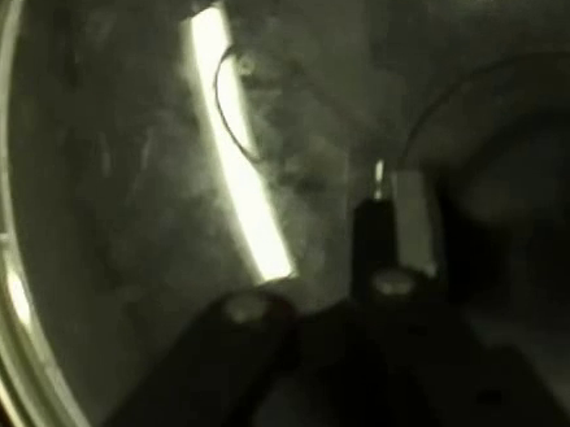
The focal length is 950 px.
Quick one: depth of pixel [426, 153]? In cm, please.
17.1 cm
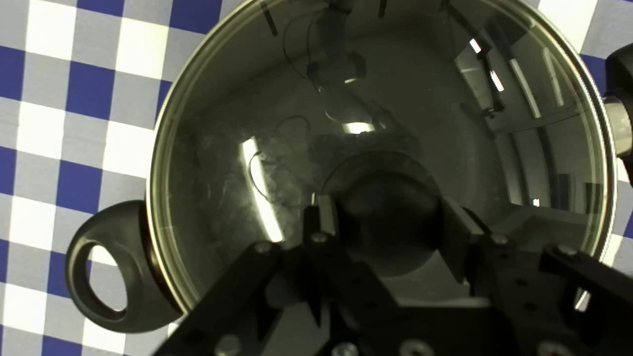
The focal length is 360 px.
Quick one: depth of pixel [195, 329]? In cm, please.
8.6 cm
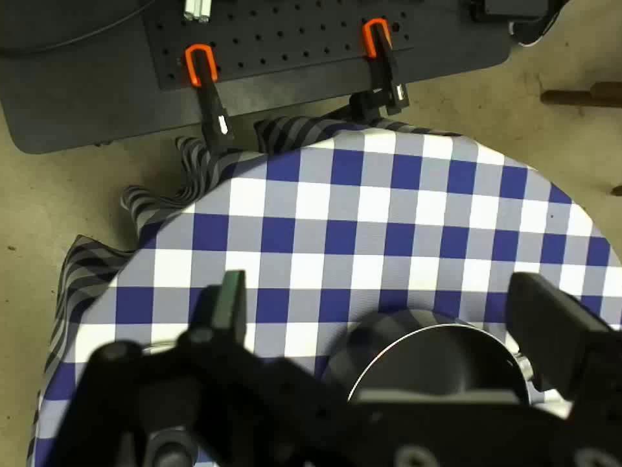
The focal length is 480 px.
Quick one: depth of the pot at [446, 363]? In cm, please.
63.6 cm
